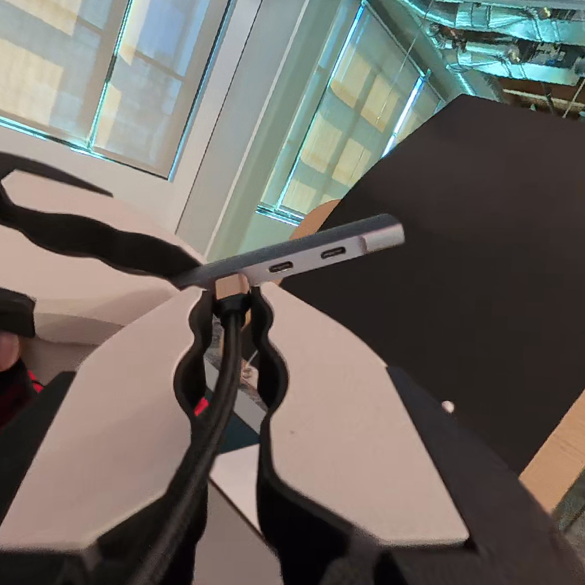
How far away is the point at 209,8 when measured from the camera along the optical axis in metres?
3.285

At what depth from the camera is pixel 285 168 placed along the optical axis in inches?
182.16

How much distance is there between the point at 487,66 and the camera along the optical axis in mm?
4418

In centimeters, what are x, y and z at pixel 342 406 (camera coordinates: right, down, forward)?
(0.9, 2.1, 8.7)

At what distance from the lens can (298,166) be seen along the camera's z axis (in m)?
4.765

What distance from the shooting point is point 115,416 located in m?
0.080

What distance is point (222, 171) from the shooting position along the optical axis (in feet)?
11.759

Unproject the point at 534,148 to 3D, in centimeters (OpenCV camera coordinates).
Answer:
(24.9, -15.1, 53.6)

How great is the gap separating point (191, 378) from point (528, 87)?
6.159 metres

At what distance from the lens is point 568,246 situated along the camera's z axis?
452 mm

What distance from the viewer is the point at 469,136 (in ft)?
1.859

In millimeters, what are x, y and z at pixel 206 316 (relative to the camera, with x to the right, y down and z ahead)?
(-24, 7, 122)

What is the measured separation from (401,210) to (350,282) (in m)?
0.098

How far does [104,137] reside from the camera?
3065 millimetres
